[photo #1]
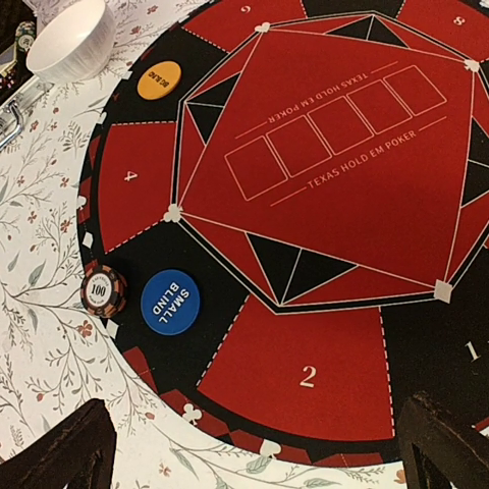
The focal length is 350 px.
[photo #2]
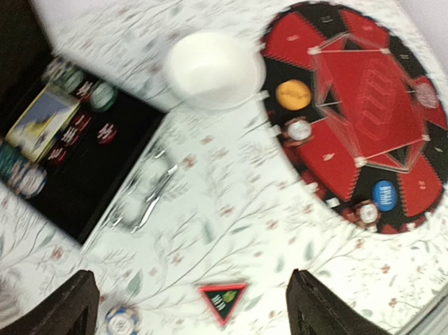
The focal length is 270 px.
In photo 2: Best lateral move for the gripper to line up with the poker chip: left.
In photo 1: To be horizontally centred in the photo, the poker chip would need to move right.
